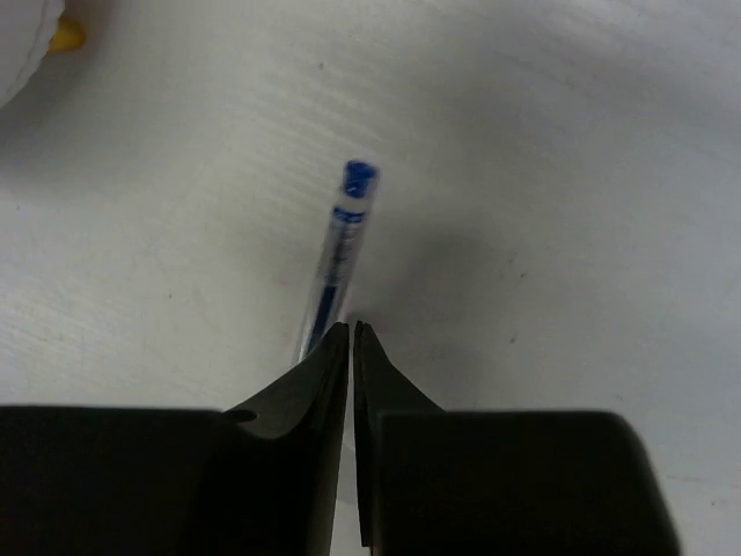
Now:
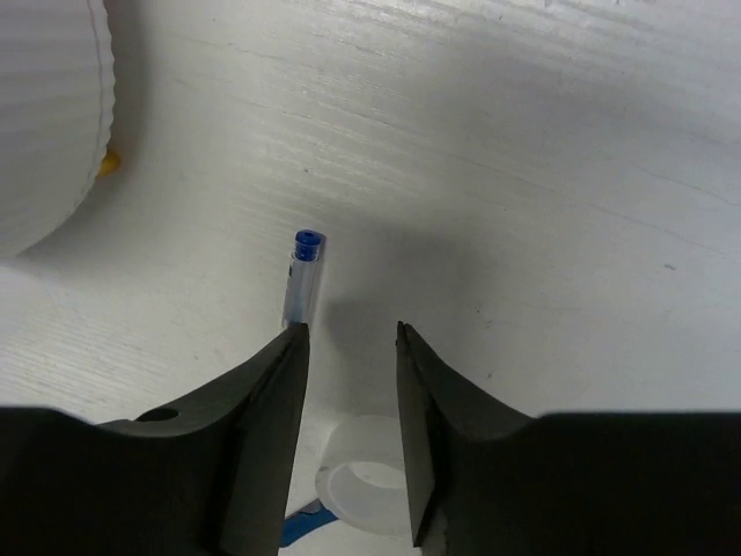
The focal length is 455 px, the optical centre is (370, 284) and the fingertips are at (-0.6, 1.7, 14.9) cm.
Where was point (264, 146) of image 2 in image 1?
[271, 29]
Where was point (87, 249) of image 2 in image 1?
[43, 151]
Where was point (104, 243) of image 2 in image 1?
[64, 145]
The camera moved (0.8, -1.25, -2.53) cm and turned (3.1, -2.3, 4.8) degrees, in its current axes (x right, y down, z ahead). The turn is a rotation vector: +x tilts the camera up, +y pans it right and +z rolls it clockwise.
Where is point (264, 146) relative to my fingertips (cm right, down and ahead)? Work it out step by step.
Same point in image 1: (271, 29)
Lens distortion: small
Corrected for the turn = (271, 29) rotated by (-3.1, 2.3, -4.8) degrees = (273, 70)
Parallax in y = 70 - 146 = -76 px
Pixels from centre = 70 - 284 = -214 px
Depth = (focal length * move down - pixels from centre * move ahead) / parallax = (455 * (-1.25) - (-214) * (-2.53)) / (-76) = (-568.75 - 541.42) / (-76) = -1110.17 / (-76) = 14.6 cm
Right of the camera = (x - centre x) * depth / focal length = (264 - 370) * 14.6 / 455 = -3.4 cm
Down from the camera = (y - centre y) * depth / focal length = (146 - 284) * 14.6 / 455 = -4.4 cm
Offset = (right, down, depth) - fingertips = (-3.4, -4.4, 14.6) - (-0.6, 1.7, 14.9) = (-2.8, -6.1, -0.3) cm
Would closing now pinch that exact spot? no
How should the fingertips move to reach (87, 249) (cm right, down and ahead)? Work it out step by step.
Same point in image 1: (43, 151)
Lens distortion: small
Corrected for the turn = (43, 151) rotated by (-3.1, 2.3, -4.8) degrees = (65, 206)
Parallax in y = 206 - 249 = -43 px
Pixels from centre = 206 - 284 = -78 px
Depth = (focal length * move down - pixels from centre * move ahead) / parallax = (455 * (-1.25) - (-78) * (-2.53)) / (-43) = (-568.75 - 197.34) / (-43) = -766.09 / (-43) = 17.8 cm
Right of the camera = (x - centre x) * depth / focal length = (87 - 370) * 17.8 / 455 = -11.1 cm
Down from the camera = (y - centre y) * depth / focal length = (249 - 284) * 17.8 / 455 = -1.4 cm
Offset = (right, down, depth) - fingertips = (-11.1, -1.4, 17.8) - (-0.6, 1.7, 14.9) = (-10.5, -3.1, 2.9) cm
Would closing now pinch that exact spot? no
